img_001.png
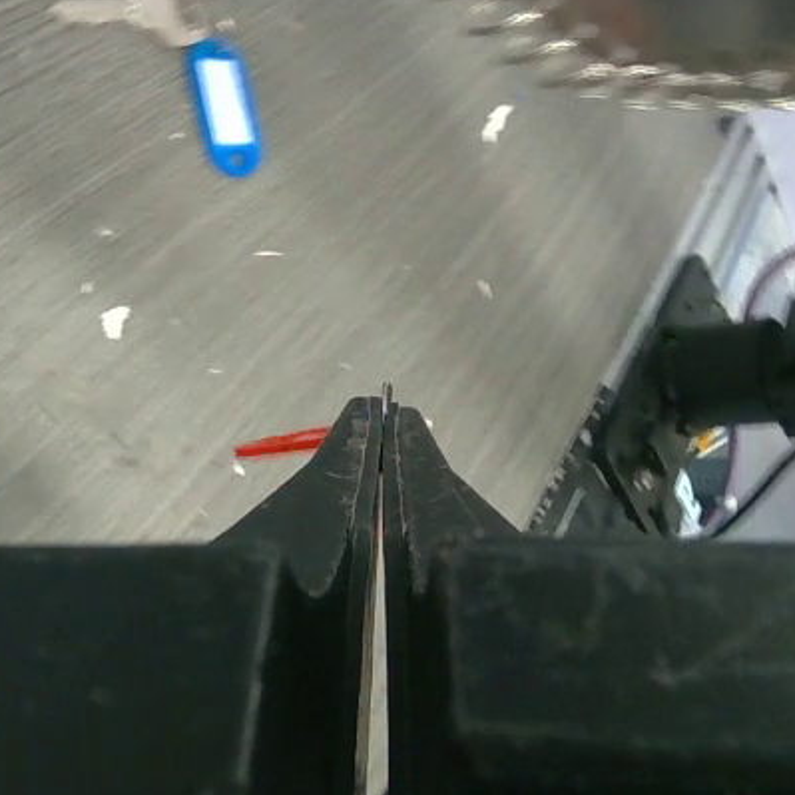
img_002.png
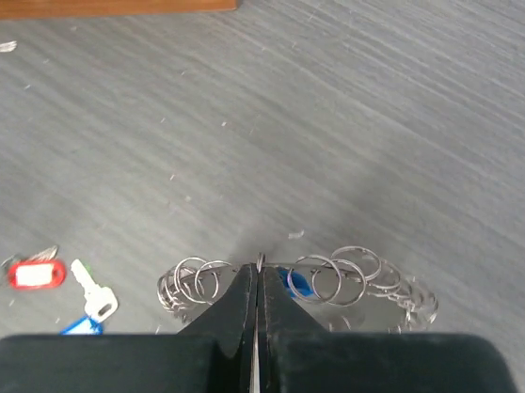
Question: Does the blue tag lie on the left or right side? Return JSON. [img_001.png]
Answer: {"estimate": "left"}

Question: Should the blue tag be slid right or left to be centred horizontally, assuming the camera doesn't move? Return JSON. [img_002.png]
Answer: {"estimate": "right"}

